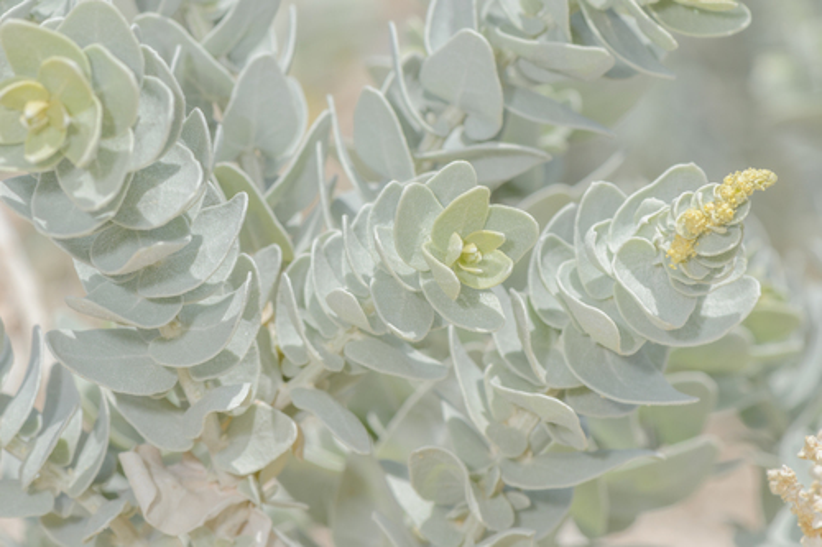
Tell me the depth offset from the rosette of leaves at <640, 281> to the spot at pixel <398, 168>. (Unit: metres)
0.060 meters.
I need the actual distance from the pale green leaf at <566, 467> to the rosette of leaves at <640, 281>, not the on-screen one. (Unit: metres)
0.065 meters.
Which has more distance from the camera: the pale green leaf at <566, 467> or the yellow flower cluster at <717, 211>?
The pale green leaf.
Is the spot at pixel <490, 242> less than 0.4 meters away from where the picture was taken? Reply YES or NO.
YES.
